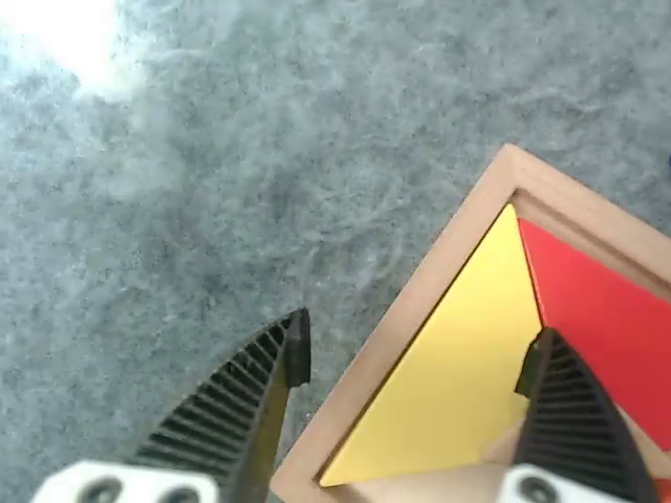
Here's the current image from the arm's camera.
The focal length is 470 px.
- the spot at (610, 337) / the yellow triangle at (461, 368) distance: 4.0 centimeters
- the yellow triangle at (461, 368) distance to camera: 13.2 centimeters
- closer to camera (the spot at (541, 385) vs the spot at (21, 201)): The spot at (541, 385)
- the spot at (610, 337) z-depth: 12.7 centimeters
